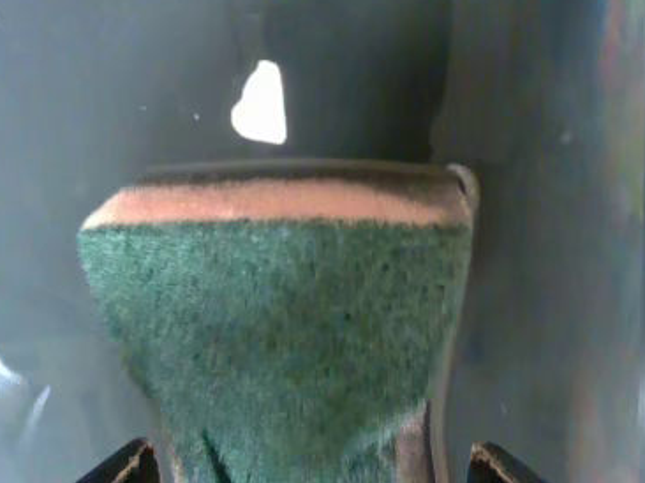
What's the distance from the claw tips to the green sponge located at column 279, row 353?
Approx. 2.7 cm
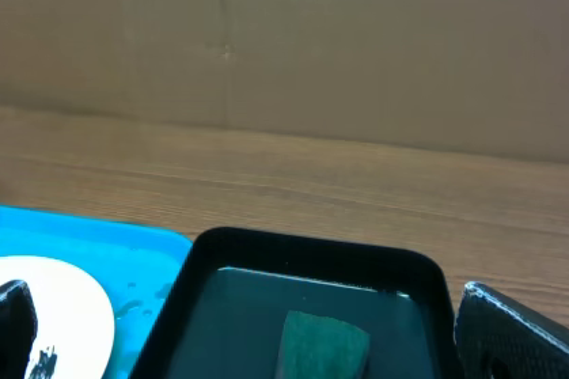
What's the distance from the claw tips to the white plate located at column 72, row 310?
Approx. 26.3 cm
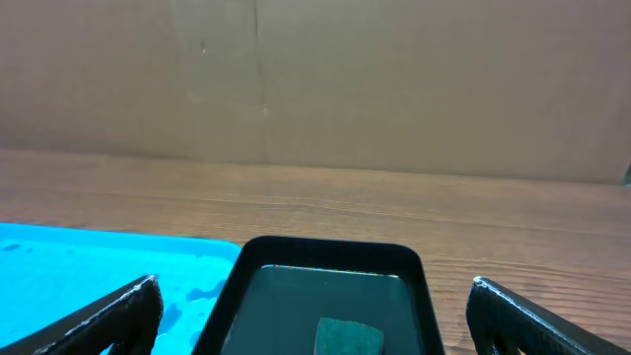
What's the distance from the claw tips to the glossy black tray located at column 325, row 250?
Approx. 26.9 cm
